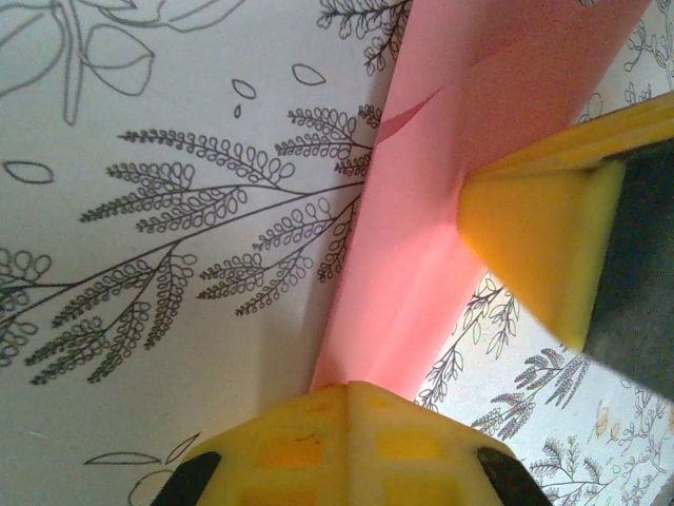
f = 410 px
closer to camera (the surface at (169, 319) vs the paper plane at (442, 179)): the surface at (169, 319)
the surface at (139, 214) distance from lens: 0.065 m
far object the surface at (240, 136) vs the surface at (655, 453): the surface at (655, 453)
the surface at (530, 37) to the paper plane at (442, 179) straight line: 0.047 m
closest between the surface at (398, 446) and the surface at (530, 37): the surface at (398, 446)
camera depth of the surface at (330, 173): 0.083 m
